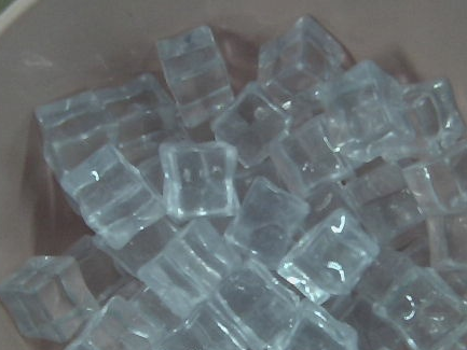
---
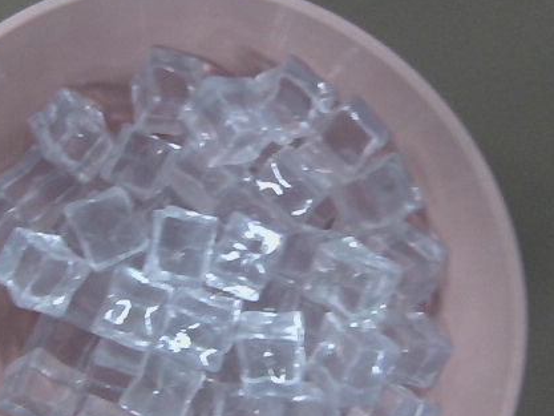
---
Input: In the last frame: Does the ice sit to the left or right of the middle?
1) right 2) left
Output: 2) left
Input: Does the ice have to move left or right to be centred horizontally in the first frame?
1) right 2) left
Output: 1) right
